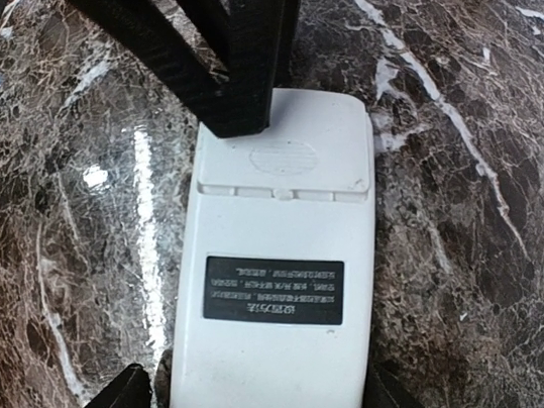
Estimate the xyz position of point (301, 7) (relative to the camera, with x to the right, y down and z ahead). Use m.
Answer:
(0.014, -0.085, 0.134)

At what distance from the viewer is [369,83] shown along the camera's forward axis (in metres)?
0.12

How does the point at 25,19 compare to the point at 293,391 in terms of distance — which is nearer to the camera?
the point at 293,391

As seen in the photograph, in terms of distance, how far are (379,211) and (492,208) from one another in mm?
45

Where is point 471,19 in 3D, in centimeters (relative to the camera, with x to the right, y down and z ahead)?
(9.7, -8.8, 13.1)

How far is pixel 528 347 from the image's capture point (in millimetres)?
95

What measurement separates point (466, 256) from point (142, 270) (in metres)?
0.11

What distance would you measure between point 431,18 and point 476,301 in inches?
4.75

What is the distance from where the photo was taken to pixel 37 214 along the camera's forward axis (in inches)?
4.55

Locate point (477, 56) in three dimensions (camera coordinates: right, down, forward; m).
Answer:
(0.092, -0.065, 0.125)

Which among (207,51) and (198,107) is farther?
(207,51)

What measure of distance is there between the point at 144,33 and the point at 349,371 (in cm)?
9.8

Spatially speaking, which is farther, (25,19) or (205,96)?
(25,19)

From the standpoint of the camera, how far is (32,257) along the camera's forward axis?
0.365 feet

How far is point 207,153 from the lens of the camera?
0.10 m

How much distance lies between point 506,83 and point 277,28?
0.12 m

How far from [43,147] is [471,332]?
0.587 ft

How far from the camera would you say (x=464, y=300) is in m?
0.10

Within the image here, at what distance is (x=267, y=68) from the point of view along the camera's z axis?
0.08 m

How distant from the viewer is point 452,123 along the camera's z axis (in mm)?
117

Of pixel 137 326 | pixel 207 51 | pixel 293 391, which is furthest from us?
pixel 207 51

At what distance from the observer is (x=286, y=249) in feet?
0.30

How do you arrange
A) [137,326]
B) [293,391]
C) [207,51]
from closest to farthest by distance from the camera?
[293,391], [137,326], [207,51]
